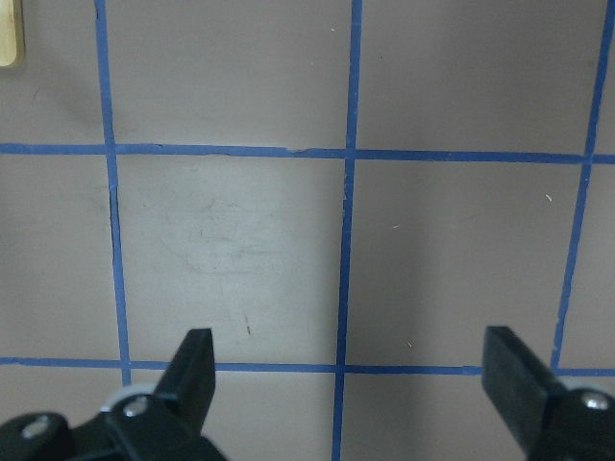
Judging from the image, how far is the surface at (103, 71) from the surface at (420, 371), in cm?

Around 45.4 cm.

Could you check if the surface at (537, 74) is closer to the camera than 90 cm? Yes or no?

Yes.

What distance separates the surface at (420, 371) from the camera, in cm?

Around 50.5 cm.

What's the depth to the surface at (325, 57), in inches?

Around 16.9 in.

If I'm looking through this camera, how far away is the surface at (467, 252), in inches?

Around 18.6 in.

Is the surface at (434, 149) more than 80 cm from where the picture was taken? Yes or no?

No.

